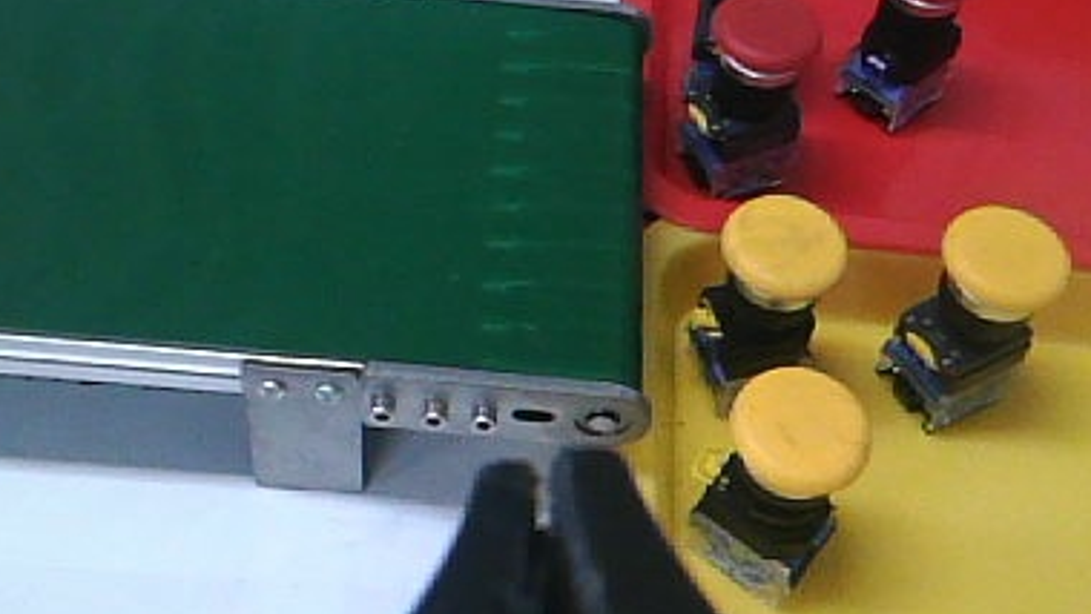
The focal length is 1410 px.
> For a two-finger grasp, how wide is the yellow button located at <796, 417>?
Around 0.036 metres, I'd say.
